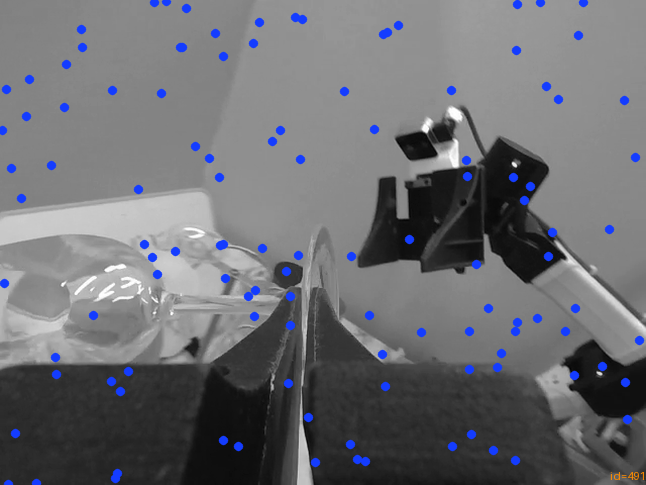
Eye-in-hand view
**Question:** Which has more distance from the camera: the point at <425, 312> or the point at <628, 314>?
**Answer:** the point at <425, 312>

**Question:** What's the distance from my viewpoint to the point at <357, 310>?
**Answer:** about 1.049 m

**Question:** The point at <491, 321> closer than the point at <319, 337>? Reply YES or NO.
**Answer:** NO

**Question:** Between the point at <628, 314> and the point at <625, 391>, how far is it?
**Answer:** about 0.108 m

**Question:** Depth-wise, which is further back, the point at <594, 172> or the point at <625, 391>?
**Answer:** the point at <594, 172>

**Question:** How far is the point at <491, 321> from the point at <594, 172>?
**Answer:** about 0.387 m

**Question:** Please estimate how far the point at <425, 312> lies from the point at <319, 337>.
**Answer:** about 0.930 m

